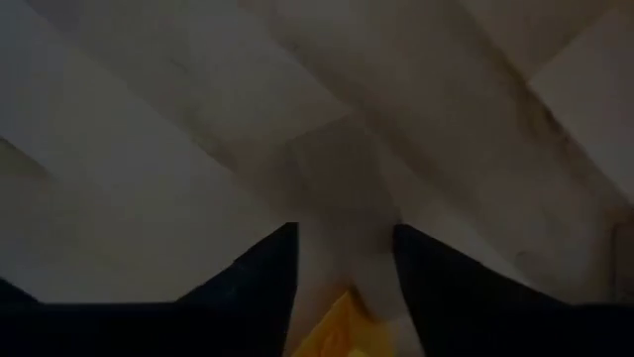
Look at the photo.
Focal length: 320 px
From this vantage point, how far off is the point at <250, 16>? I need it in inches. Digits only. 3.7
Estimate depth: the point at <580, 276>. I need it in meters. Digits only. 0.117
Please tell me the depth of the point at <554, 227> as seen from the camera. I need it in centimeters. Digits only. 11.2
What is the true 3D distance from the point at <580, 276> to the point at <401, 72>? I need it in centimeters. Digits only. 10.0
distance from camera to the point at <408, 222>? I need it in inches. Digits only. 4.4
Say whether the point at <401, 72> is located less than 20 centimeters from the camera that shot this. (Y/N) Y
